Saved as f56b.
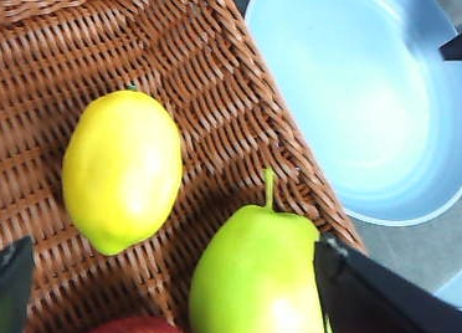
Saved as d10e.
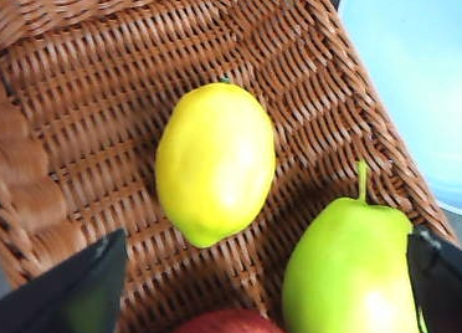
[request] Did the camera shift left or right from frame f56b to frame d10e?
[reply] Left.
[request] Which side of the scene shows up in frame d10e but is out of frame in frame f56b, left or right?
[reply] Left.
